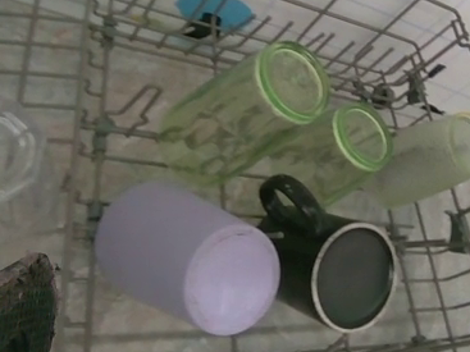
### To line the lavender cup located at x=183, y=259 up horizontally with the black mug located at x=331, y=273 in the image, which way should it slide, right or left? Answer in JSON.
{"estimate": "right"}

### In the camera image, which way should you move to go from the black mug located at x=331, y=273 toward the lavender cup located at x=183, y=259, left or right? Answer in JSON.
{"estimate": "left"}

